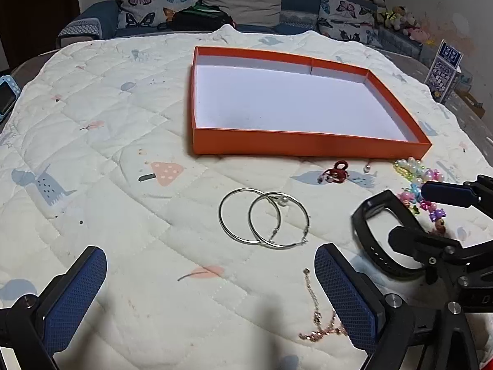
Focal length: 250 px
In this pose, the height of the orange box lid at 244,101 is 3.1cm.
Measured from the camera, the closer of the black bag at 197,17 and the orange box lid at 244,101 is the orange box lid.
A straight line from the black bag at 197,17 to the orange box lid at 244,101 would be 134.7cm long.
